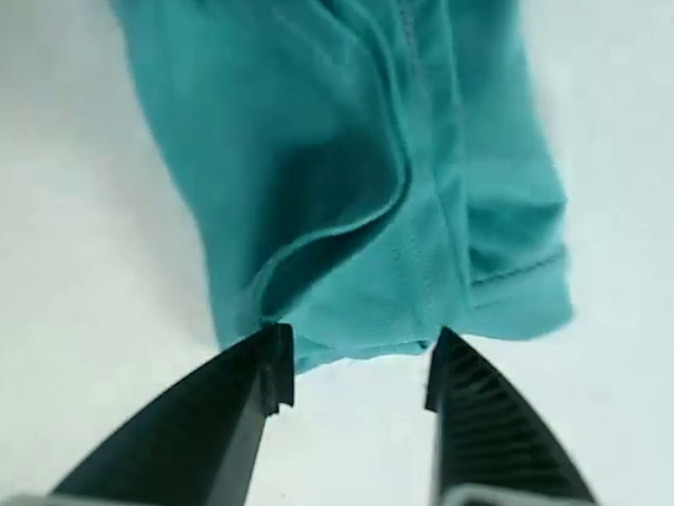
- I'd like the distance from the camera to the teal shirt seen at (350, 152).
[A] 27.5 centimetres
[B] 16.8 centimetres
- B
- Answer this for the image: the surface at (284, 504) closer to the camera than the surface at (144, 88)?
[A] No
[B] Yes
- A
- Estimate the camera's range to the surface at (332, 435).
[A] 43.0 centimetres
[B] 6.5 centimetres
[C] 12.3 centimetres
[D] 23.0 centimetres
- D
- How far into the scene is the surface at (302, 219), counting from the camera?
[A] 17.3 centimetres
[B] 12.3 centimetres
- A
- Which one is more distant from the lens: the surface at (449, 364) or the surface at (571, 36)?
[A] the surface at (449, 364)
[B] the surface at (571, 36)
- B
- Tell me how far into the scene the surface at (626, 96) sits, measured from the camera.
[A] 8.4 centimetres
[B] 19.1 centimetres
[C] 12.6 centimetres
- B
